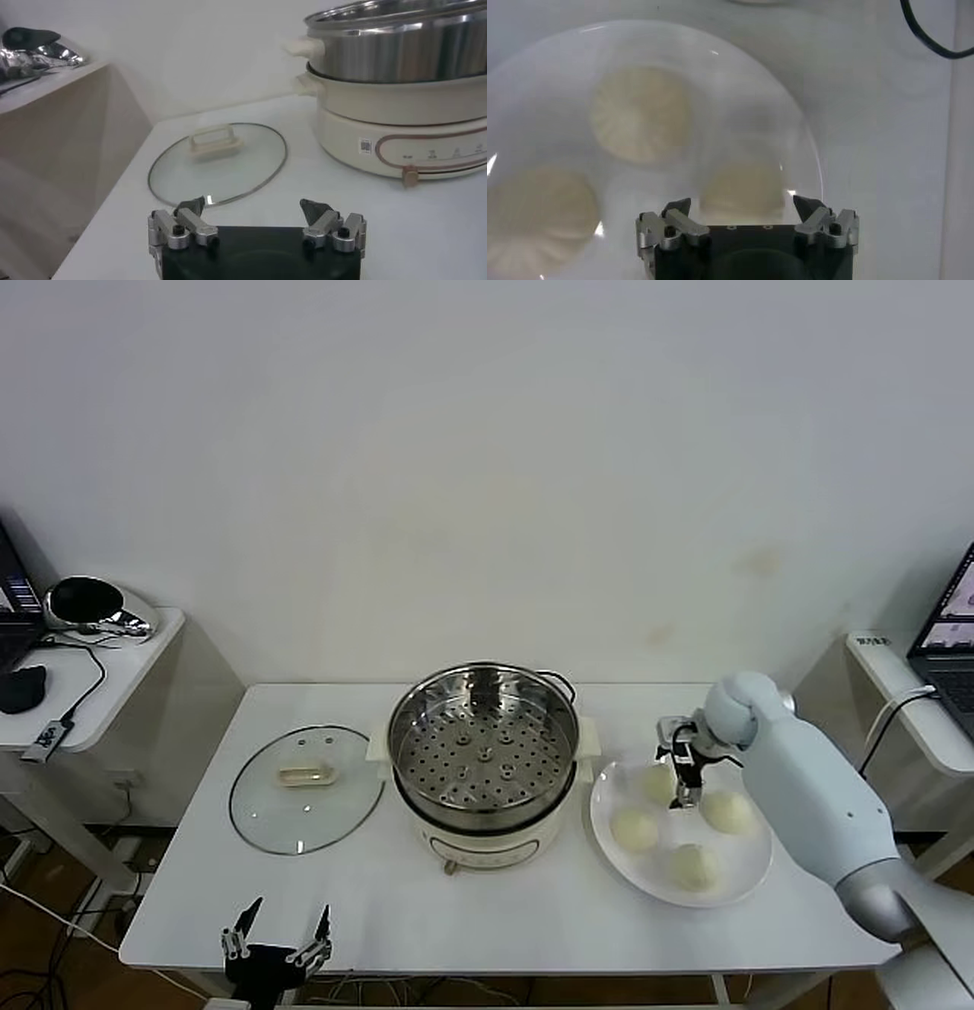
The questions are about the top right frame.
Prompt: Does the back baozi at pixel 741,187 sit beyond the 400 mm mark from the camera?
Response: no

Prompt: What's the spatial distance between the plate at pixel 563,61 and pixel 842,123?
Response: The distance separating the plate at pixel 563,61 and pixel 842,123 is roughly 276 mm.

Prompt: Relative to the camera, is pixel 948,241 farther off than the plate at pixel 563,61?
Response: yes

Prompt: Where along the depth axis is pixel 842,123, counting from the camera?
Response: The camera sees pixel 842,123 at a depth of 284 mm.

